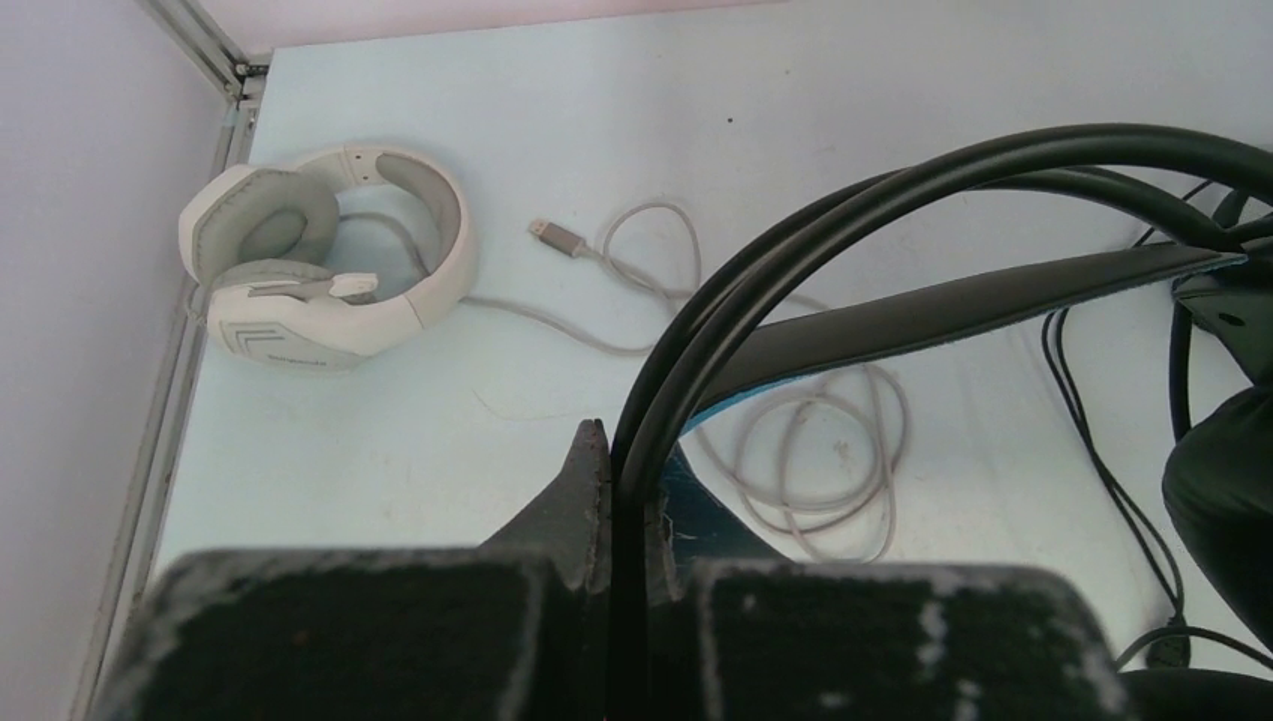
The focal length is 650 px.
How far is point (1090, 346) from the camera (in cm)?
46.9
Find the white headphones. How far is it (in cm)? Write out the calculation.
Location: (297, 316)
Opposite edges: (200, 284), (470, 234)
Size in pixels = √((470 - 200)² + (284 - 234)²) = 275 px
Real size ≈ 19.5 cm
Depth = focal length × real size / size in pixels = 650 × 19.5 / 275 = 46.1 cm
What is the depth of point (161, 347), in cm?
57.5
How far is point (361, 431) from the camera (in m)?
0.488
